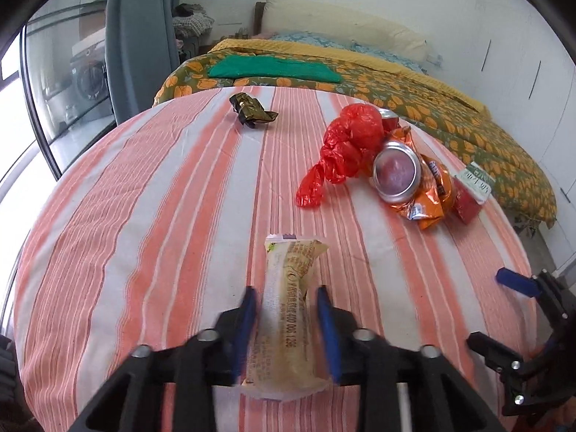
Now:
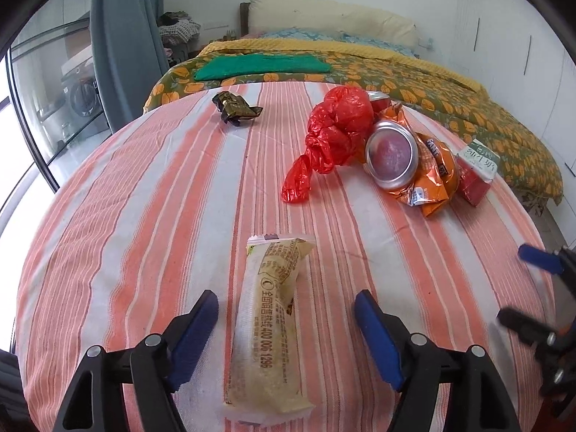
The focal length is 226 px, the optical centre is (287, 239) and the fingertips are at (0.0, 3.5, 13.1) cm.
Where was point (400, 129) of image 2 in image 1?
[407, 150]
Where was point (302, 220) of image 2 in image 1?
[314, 224]
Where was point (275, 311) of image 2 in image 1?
[298, 299]
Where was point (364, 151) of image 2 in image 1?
[371, 166]
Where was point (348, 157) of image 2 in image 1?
[358, 170]
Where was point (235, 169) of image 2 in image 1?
[251, 170]
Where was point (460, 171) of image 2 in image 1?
[456, 192]
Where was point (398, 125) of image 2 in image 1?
[405, 146]
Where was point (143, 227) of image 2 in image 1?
[161, 216]
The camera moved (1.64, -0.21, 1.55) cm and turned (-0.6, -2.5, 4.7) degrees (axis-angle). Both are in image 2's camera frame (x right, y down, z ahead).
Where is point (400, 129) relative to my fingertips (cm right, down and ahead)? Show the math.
In image 1: (407, 150)
Lens distortion: large, but it has little effect on this depth
Corrected for the turn = (407, 150) rotated by (0.6, 2.5, -4.7) degrees = (412, 135)
Shift in x = 412 − 400 = 12 px
Pixels from centre = 412 − 287 = 125 px
Depth = (focal length × move right − pixels from centre × move ahead) / shift = (226 × 1.64 − 125 × 1.55) / 12 = (370.64 − 193.75) / 12 = 176.89 / 12 = 14.7 cm
Right of the camera ≈ 8.9 cm
Down from the camera ≈ -8.6 cm
From the fingertips = (right, down, depth) − fingertips = (8.9, -8.6, 14.7) − (0.0, 3.5, 13.1) = (8.9, -12.1, 1.6) cm
If I closed now, would that point be between the fingertips? no
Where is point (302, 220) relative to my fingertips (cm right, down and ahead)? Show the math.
In image 1: (314, 224)
Lens distortion: small
Corrected for the turn = (314, 224) rotated by (0.6, 2.5, -4.7) degrees = (323, 219)
Shift in x = 323 − 302 = 21 px
Pixels from centre = 323 − 287 = 36 px
Depth = (focal length × move right − pixels from centre × move ahead) / shift = (226 × 1.64 − 36 × 1.55) / 21 = (370.64 − 55.8) / 21 = 314.84 / 21 = 15.0 cm
Right of the camera = (x − centre x) × depth / focal length = (302 − 287) × 15.0 / 226 = 1.0 cm
Down from the camera = (y − centre y) × depth / focal length = (220 − 239) × 15.0 / 226 = -1.3 cm
From the fingertips = (right, down, depth) − fingertips = (1.0, -1.3, 15.0) − (0.0, 3.5, 13.1) = (1.0, -4.8, 1.9) cm
If I closed now, would that point be between the fingertips? no
